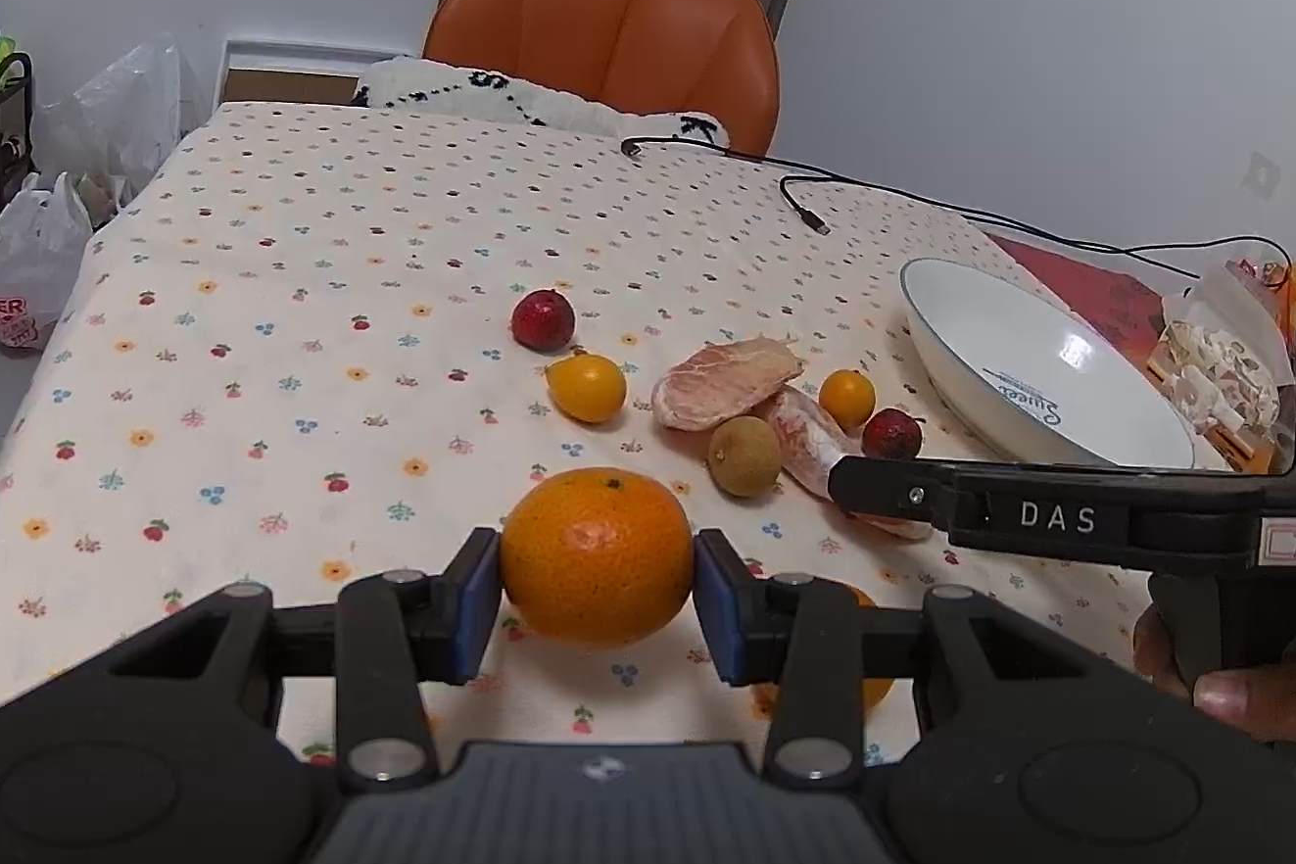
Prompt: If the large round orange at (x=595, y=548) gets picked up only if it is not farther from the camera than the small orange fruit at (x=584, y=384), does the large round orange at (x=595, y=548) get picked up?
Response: Yes.

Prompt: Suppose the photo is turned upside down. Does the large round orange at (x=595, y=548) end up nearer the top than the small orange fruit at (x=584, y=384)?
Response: Yes.

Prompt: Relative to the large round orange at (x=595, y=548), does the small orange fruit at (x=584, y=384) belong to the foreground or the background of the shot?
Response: The background.

